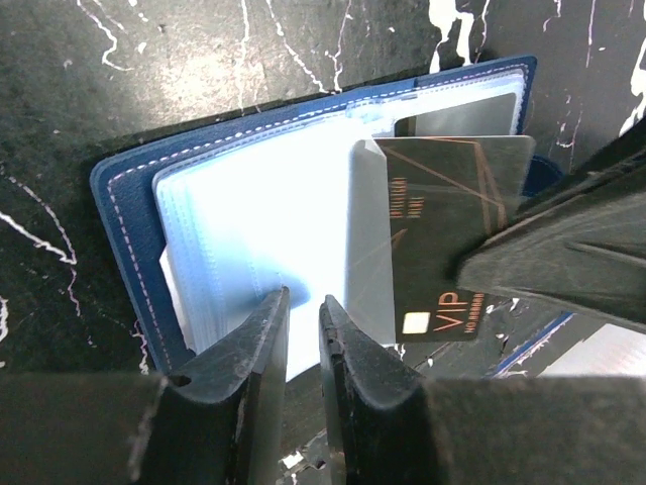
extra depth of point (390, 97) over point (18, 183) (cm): 4
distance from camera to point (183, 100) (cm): 11
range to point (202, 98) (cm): 11
